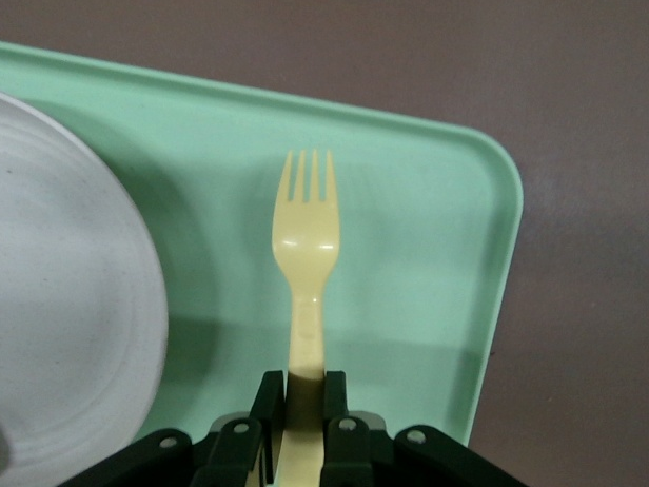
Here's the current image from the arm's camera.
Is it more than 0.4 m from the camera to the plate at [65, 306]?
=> nope
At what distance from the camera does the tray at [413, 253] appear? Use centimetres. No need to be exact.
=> 20 cm
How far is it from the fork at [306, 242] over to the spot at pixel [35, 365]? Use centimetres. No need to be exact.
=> 16 cm
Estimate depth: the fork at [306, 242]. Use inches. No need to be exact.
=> 6 in
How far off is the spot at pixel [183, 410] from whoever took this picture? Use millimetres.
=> 208 mm
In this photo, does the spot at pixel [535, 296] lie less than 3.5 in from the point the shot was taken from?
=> nope
